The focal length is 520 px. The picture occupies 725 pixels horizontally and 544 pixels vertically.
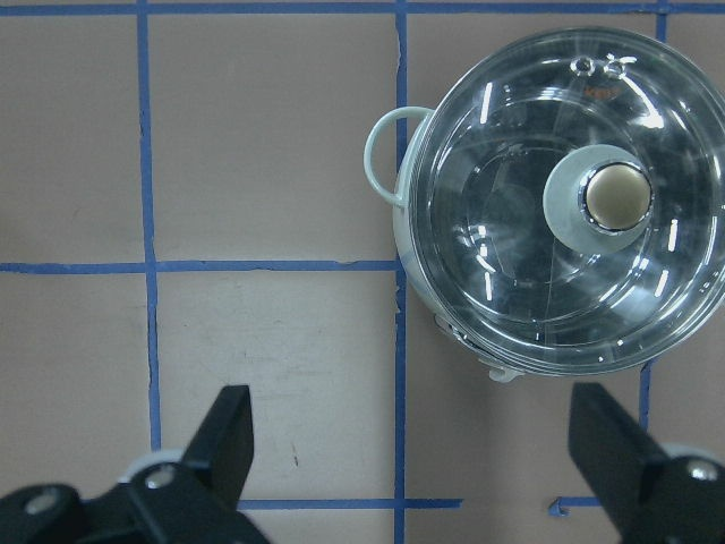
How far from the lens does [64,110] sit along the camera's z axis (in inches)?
19.51

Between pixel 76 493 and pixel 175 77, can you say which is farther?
pixel 175 77

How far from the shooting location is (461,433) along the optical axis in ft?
1.651

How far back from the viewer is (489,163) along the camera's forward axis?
1.270 feet

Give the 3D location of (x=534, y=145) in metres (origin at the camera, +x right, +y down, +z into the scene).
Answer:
(0.121, -0.091, 0.382)

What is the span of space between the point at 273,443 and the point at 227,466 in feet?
1.336

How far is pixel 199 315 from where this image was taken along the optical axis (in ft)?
1.641

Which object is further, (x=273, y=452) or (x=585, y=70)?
(x=273, y=452)

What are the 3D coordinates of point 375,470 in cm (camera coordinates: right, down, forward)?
(0.8, 19.2, 50.2)

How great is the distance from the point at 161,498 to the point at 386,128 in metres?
0.447

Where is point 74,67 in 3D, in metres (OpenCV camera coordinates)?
(-0.278, -0.193, 0.495)

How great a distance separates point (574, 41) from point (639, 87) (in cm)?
5.8

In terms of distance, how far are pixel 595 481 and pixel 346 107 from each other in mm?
434

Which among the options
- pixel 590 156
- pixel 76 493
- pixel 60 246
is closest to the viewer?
pixel 76 493

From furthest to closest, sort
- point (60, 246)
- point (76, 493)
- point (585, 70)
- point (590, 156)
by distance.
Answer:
point (60, 246), point (585, 70), point (590, 156), point (76, 493)

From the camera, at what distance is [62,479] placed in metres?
0.501

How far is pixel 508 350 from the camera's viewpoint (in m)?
0.375

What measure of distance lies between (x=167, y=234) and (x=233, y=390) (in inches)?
15.73

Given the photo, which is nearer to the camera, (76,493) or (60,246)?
(76,493)

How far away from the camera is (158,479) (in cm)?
9.8

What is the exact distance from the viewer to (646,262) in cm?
38.2

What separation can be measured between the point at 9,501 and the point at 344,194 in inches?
16.79

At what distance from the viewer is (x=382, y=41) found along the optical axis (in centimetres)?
50.0
